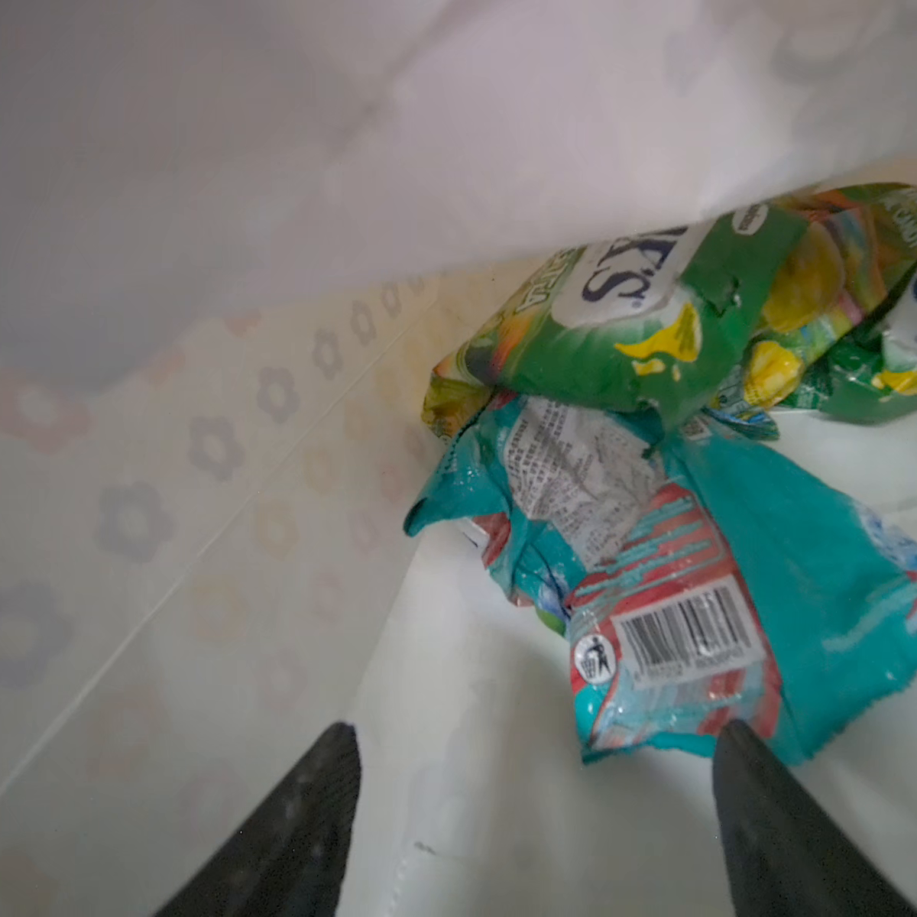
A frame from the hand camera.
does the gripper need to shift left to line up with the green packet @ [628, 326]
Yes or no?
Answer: no
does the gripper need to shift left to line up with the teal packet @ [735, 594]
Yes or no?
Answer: no
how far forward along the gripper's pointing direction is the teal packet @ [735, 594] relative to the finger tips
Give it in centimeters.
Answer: 4.6 cm
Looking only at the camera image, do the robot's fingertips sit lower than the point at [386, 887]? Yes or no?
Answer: no
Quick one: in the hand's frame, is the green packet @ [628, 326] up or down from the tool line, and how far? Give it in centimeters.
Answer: up by 5.0 cm
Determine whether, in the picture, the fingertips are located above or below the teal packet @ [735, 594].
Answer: below
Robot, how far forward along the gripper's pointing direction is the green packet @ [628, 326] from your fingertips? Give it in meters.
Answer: 0.094 m
